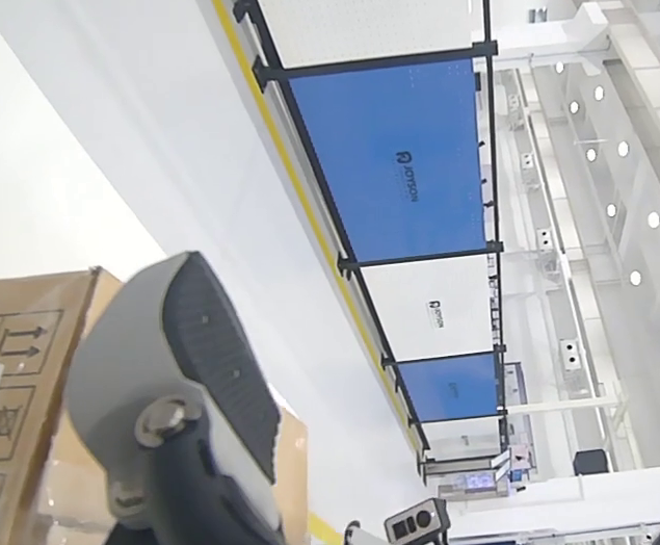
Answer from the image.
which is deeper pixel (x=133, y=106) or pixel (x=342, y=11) pixel (x=342, y=11)
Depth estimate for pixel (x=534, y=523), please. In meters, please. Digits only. 5.48
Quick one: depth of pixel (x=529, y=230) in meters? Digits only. 6.86
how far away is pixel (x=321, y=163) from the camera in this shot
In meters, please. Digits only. 3.04
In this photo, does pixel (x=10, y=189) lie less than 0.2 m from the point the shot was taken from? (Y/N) N
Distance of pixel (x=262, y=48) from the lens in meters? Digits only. 2.55
